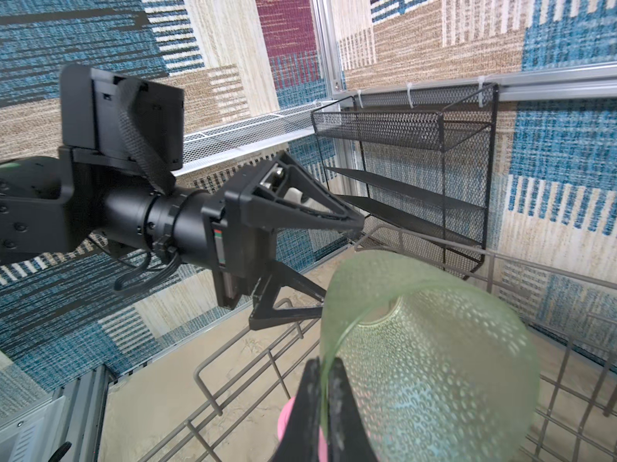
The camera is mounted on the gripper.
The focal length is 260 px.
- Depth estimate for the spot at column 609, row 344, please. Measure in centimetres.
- About 37.0 cm
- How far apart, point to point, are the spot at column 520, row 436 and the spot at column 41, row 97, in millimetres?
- About 684 mm
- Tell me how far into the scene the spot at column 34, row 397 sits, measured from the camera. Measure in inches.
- About 23.1 in
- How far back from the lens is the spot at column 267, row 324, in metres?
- About 0.227 m
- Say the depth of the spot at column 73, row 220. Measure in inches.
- About 7.3 in
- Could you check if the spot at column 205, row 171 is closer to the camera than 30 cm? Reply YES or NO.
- NO
